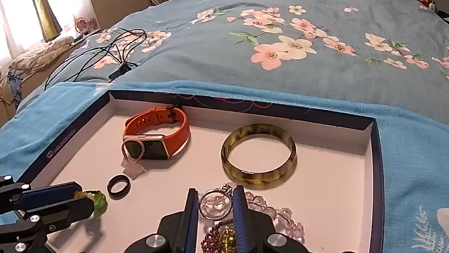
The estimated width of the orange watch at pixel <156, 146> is 6.3 cm.
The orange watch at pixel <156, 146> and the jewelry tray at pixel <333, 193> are 14.9 cm apart.
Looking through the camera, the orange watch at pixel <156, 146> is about 20.7 cm away.
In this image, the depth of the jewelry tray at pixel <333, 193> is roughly 15.9 cm.
